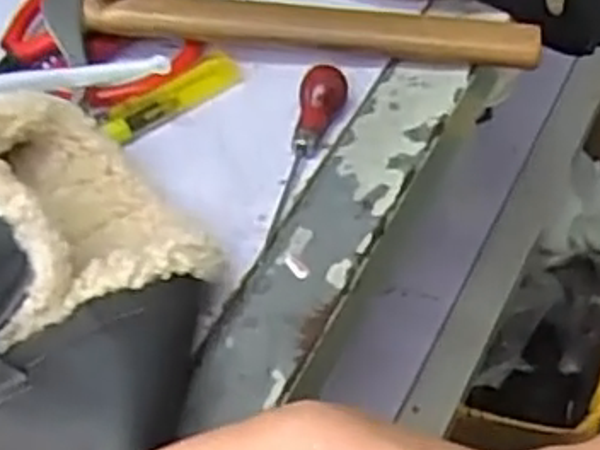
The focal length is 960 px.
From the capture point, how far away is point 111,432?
1.071 ft

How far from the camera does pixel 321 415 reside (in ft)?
0.816

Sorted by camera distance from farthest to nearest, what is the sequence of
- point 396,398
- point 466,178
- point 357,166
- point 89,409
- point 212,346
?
1. point 466,178
2. point 396,398
3. point 357,166
4. point 212,346
5. point 89,409

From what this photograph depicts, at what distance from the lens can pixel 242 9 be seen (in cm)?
47.5

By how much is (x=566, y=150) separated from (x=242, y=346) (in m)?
0.750

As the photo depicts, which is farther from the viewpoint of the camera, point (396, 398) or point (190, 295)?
point (396, 398)

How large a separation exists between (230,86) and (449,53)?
108 mm

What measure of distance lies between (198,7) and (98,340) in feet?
0.672

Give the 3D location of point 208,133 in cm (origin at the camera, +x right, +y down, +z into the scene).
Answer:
(-4.2, -4.2, 45.9)

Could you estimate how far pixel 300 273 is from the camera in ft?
1.309

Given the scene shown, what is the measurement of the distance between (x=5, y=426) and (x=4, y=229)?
73 millimetres

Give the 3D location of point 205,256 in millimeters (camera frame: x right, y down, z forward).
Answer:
(-35, 12, 362)

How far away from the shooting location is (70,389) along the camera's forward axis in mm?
328

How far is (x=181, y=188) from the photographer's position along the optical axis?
43.2 centimetres

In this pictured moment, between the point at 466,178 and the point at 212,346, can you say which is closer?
the point at 212,346

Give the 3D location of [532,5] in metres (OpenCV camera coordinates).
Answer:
(0.132, -0.124, 0.547)

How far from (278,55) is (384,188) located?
9.7 centimetres

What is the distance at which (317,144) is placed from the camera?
1.443ft

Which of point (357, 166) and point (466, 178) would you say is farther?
point (466, 178)

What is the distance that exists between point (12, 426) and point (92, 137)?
5.55 inches

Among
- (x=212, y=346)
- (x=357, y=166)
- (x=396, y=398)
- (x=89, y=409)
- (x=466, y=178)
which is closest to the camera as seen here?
(x=89, y=409)

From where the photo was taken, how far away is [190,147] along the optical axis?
452mm

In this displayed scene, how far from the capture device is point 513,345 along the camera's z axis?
99.8 centimetres
